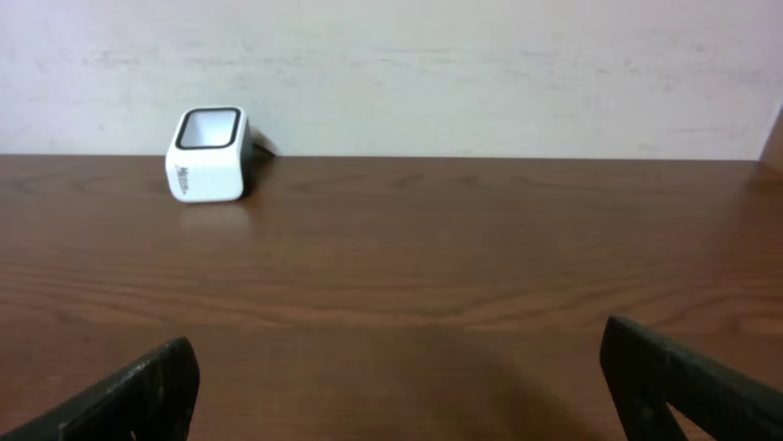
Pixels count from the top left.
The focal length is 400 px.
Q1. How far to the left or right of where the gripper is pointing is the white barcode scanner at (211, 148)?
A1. Left by 21.1 centimeters

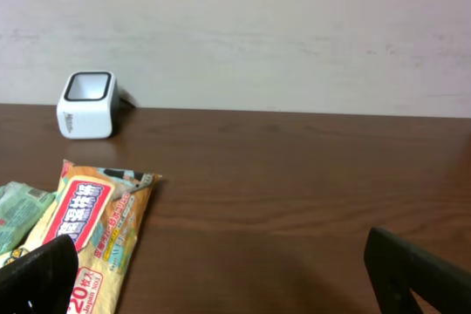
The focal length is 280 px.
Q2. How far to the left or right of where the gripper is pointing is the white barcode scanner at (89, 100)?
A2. Left by 21.2 centimeters

